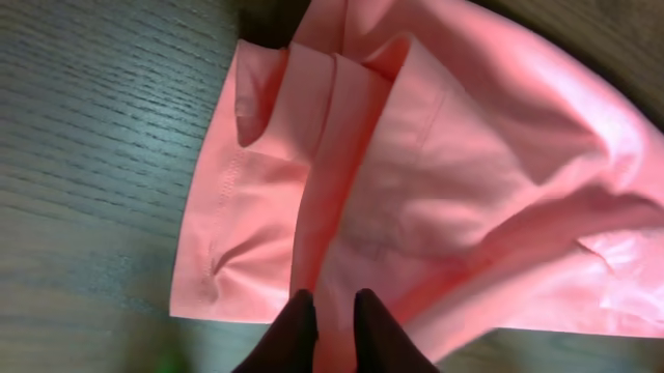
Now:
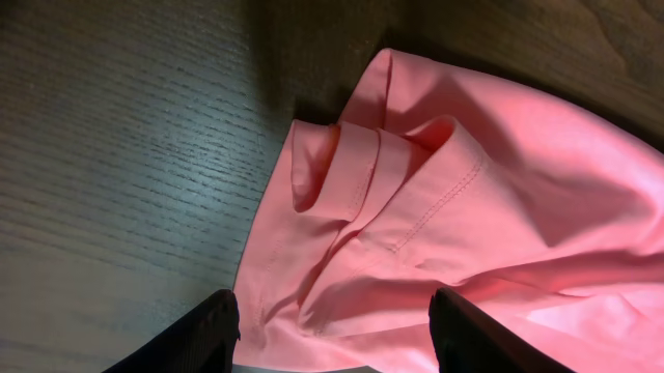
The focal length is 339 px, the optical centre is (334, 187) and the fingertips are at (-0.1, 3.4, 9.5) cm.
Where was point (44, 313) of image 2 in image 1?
out of view
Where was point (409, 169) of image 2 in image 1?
[370, 105]
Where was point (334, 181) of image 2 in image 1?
[284, 110]
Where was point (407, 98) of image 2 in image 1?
[367, 17]
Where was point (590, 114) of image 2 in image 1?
[556, 48]
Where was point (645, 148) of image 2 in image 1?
[607, 87]
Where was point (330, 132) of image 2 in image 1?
[281, 56]
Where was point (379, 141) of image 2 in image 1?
[335, 65]
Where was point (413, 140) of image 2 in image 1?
[372, 67]
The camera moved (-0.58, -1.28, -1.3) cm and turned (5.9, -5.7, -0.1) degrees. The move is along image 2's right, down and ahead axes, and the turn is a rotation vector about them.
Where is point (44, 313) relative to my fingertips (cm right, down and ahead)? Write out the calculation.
Match in image 1: out of view, so can't triangulate
Estimated depth: about 18.1 cm
Right of the camera: about -15.8 cm
Down from the camera: about 6.9 cm
Offset = (right, down, depth) - fingertips = (-15.8, 6.9, 18.1) - (-0.1, 3.4, 9.5) = (-15.7, 3.5, 8.6) cm
Would closing now pinch that exact spot? no
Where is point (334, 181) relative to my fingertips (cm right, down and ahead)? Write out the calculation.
Match in image 1: (284, 110)
Lens distortion: small
Without the rotation = (284, 110) rotated by (-5.9, 5.7, 0.1) degrees = (319, 147)
Parallax in y = 147 - 181 = -34 px
Pixels from centre = 147 - 187 = -40 px
Depth = (focal length * move down - pixels from centre * move ahead) / parallax = (339 * (-1.28) - (-40) * (-1.3)) / (-34) = (-433.92 - 52) / (-34) = -485.92 / (-34) = 14.3 cm
Right of the camera = (x - centre x) * depth / focal length = (334 - 334) * 14.3 / 339 = 0.0 cm
Down from the camera = (y - centre y) * depth / focal length = (181 - 187) * 14.3 / 339 = -0.3 cm
Offset = (right, down, depth) - fingertips = (0.0, -0.3, 14.3) - (-0.1, 3.4, 9.5) = (0.1, -3.7, 4.8) cm
Would closing now pinch that exact spot? no
